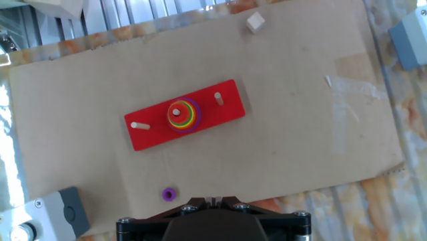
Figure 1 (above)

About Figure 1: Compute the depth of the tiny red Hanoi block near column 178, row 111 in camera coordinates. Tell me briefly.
Maybe 40.4 centimetres.
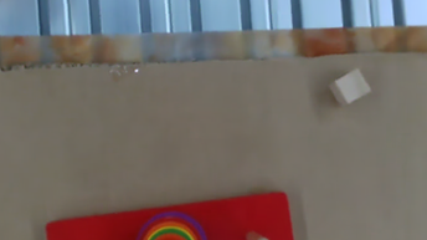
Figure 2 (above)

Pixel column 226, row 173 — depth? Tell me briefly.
About 43.1 centimetres from the camera.
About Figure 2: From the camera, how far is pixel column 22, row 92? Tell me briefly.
Estimated at 42.9 centimetres.
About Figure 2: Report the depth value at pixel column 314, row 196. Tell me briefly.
Approximately 43.4 centimetres.
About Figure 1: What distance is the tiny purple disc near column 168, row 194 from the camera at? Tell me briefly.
47.3 centimetres from the camera.
